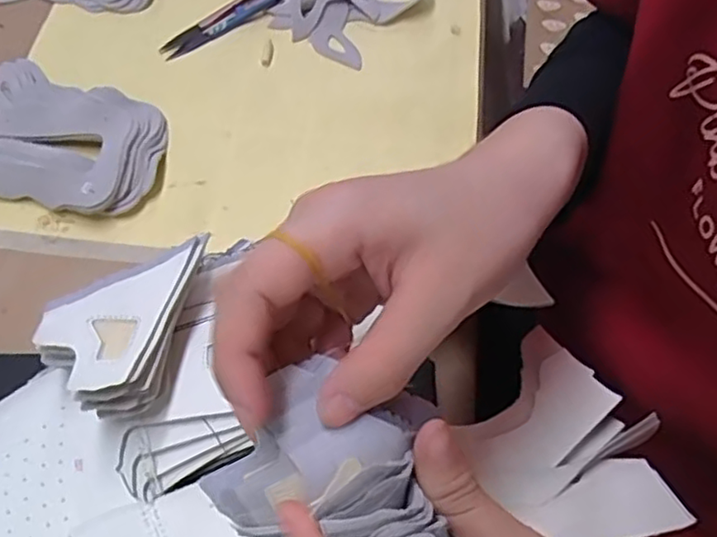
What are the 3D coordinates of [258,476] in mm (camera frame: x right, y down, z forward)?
(-32, 67, 206)

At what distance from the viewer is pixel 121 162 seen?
0.383 m

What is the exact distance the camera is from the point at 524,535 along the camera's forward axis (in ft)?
0.663

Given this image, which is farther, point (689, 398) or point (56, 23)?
point (56, 23)

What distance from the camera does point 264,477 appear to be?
8.09 inches

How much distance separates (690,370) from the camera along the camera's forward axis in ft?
0.970

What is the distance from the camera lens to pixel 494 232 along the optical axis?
0.722 feet

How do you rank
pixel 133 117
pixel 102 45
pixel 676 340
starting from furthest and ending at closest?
1. pixel 102 45
2. pixel 133 117
3. pixel 676 340

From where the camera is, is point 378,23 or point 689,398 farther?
point 378,23

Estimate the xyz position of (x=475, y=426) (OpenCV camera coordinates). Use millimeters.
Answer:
(53, 72, 302)

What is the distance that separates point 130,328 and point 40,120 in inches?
8.18

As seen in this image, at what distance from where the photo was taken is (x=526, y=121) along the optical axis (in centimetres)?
28.5

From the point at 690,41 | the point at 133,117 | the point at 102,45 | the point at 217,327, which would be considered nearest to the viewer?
the point at 217,327

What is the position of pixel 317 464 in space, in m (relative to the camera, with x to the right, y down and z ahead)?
(-0.013, 0.061, 0.201)

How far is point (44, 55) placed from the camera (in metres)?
0.443

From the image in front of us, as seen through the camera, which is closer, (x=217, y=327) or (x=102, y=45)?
(x=217, y=327)

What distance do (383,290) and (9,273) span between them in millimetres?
261

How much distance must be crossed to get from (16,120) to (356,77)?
22.8cm

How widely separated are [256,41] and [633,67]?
0.863 feet

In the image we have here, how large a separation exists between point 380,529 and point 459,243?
0.296 feet

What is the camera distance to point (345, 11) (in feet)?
1.559

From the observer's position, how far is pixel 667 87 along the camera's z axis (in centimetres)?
29.4

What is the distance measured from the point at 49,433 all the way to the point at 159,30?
0.304m
